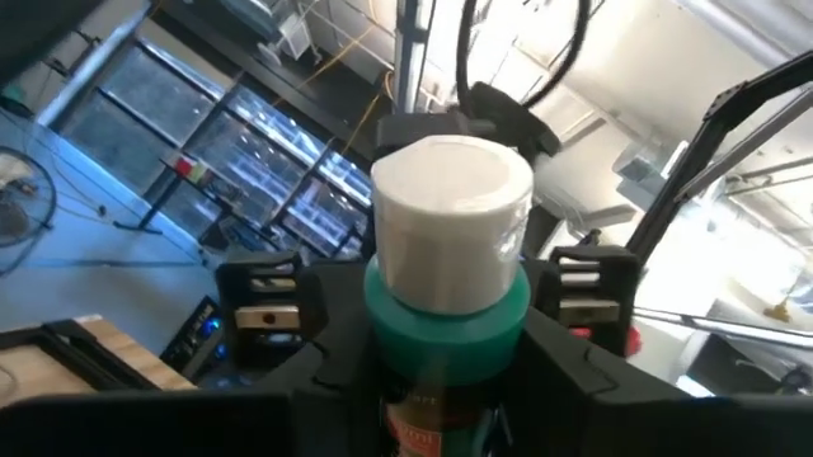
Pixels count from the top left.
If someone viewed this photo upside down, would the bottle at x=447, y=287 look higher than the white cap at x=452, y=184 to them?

yes

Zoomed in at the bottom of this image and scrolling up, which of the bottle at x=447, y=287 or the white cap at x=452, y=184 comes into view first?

the bottle

